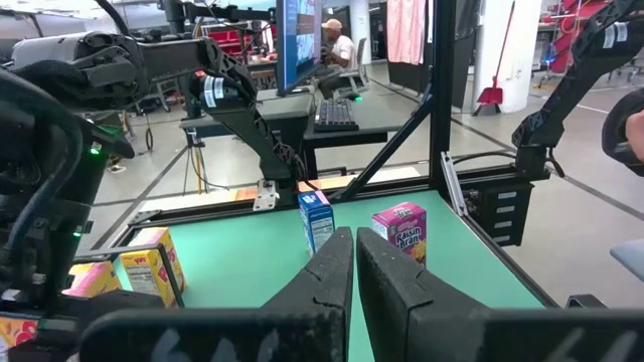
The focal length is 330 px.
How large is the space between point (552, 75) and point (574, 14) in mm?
891

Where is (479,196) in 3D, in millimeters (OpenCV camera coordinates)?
(377, 31, 793)

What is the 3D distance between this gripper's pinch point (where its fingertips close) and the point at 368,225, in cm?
58.2

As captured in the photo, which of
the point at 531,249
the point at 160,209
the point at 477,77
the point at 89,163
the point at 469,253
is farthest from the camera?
the point at 477,77

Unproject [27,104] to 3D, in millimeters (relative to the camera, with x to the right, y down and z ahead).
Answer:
(-176, -47, 191)

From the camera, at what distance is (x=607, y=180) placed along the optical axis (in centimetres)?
245.5

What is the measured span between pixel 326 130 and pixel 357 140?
0.377 ft

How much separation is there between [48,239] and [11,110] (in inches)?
3.18

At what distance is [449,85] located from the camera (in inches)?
27.20

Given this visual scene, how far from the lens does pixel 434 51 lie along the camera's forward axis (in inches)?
26.40

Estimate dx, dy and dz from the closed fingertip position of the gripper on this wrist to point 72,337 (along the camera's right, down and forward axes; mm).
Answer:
(-166, 76, 90)

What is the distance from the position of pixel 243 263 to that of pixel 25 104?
1.524ft

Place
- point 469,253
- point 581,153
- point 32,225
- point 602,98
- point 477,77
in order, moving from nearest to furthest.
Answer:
point 32,225, point 469,253, point 581,153, point 477,77, point 602,98

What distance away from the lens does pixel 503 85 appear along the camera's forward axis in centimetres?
406.0

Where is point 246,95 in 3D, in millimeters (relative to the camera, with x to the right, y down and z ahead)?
(-118, -133, 486)

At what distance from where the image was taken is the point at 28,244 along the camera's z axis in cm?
19.4

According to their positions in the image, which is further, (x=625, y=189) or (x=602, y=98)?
(x=602, y=98)

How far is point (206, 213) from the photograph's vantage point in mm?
792

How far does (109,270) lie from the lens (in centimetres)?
36.6

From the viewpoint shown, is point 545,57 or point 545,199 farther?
point 545,57

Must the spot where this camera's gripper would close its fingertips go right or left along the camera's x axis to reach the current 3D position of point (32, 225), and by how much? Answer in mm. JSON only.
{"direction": "left", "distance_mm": 189}

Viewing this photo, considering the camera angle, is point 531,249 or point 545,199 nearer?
point 531,249

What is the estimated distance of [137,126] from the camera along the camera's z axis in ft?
16.89

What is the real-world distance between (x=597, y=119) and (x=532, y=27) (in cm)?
129.2

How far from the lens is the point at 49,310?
0.21 m

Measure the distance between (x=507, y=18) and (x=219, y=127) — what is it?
13.105ft

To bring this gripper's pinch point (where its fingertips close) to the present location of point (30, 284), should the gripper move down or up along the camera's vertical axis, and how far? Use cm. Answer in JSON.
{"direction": "down", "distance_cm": 4.2}
